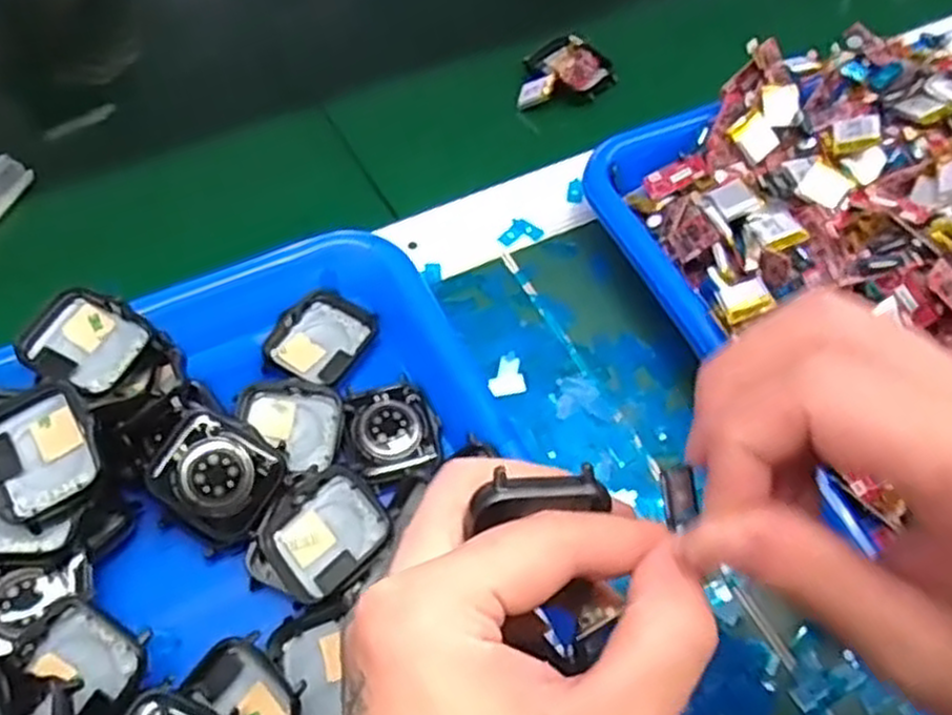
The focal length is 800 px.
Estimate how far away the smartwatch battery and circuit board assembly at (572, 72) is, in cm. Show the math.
Edge pixels: (523, 83), (616, 82)
Actual span ≈ 5.3 cm
Span in pixels = √((616 − 523)² + (83 − 82)²) = 93 px
Depth = focal length × actual span / span in pixels = 800 × 5.3 / 93 = 45.6 cm
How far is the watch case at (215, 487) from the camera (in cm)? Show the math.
Edge pixels: (165, 441), (265, 510)
Actual span ≈ 4.4 cm
Span in pixels = √((265 − 165)² + (510 − 441)²) = 121 px
Depth = focal length × actual span / span in pixels = 800 × 4.4 / 121 = 29.1 cm
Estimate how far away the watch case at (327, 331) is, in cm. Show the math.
Edge pixels: (340, 294), (292, 376)
Actual span ≈ 4.1 cm
Span in pixels = √((340 − 292)² + (376 − 294)²) = 95 px
Depth = focal length × actual span / span in pixels = 800 × 4.1 / 95 = 34.5 cm
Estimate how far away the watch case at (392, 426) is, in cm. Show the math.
Edge pixels: (392, 385), (392, 481)
Actual span ≈ 3.9 cm
Span in pixels = 481 − 385 = 96 px
Depth = focal length × actual span / span in pixels = 800 × 3.9 / 96 = 32.5 cm
